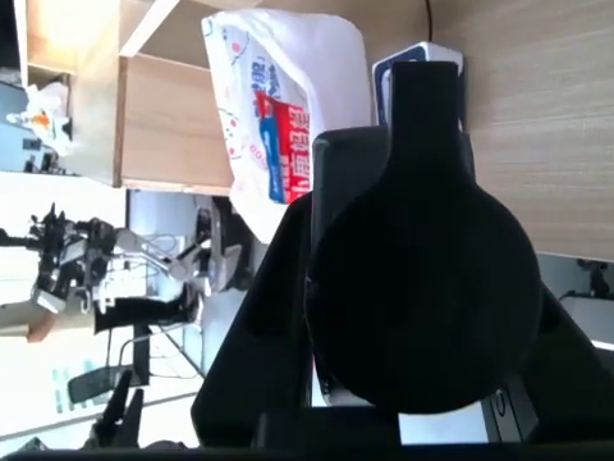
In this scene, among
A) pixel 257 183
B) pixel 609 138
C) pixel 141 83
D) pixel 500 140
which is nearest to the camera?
pixel 609 138

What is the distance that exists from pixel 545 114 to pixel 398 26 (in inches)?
11.25

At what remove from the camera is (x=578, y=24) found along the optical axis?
1.217 feet

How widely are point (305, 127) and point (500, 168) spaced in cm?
28.9

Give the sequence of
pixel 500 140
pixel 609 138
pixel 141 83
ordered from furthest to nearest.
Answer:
1. pixel 141 83
2. pixel 500 140
3. pixel 609 138

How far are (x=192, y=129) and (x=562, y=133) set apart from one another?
2.692ft

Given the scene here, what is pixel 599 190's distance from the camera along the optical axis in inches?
13.83

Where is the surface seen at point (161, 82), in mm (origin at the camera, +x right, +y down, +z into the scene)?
(-319, -329, 955)

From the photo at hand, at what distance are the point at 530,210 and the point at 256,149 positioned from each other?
1.265 ft

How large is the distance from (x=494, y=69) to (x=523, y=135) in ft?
0.29

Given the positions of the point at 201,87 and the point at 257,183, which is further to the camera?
the point at 201,87

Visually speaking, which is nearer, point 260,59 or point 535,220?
point 535,220

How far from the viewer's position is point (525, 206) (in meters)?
0.41

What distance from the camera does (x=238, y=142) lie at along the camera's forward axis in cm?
61.4

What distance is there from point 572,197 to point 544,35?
0.560 ft

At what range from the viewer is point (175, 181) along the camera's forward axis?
39.64 inches

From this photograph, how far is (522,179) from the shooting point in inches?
16.35

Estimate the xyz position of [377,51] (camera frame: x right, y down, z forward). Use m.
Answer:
(0.109, -0.272, 0.625)

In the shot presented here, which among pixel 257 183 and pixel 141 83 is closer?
pixel 257 183

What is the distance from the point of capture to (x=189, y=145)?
1009 mm

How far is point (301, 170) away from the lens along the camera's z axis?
59.5 cm

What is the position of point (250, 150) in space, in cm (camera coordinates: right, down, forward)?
(-8.1, -11.8, 62.1)

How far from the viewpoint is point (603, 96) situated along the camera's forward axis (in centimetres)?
35.1
